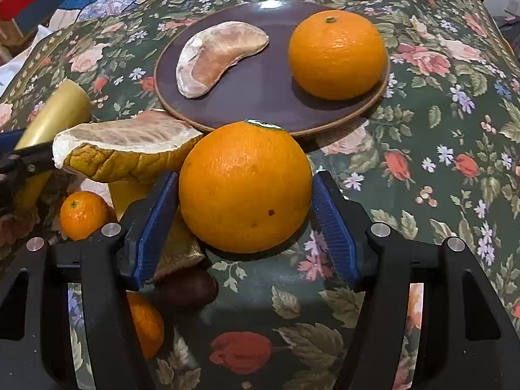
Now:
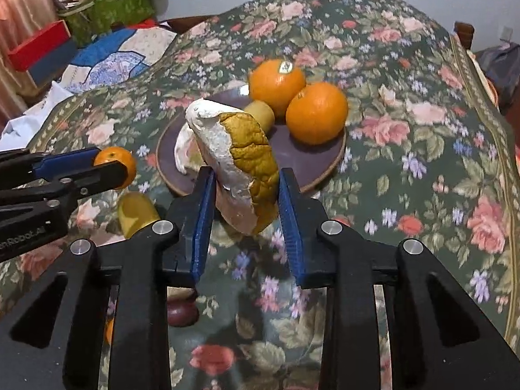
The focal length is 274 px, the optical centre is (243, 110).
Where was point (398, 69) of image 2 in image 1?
[425, 5]
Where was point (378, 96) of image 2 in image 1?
[411, 25]
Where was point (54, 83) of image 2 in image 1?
[40, 27]
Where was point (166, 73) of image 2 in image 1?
[163, 2]
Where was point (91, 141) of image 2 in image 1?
[74, 69]
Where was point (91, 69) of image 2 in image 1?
[80, 12]
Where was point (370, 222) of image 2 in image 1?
[427, 160]
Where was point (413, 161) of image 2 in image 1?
[461, 93]
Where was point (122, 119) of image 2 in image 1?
[113, 42]
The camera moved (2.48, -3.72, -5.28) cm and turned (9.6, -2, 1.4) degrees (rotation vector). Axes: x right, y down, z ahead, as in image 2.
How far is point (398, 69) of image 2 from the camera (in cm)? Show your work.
Match in image 1: (425, 5)
Lens distortion: too large to triangulate
Depth by eye ≈ 35.1 cm
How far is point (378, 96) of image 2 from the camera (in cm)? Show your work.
Match in image 1: (411, 25)
Lens distortion: too large to triangulate
Depth by eye ≈ 31.0 cm
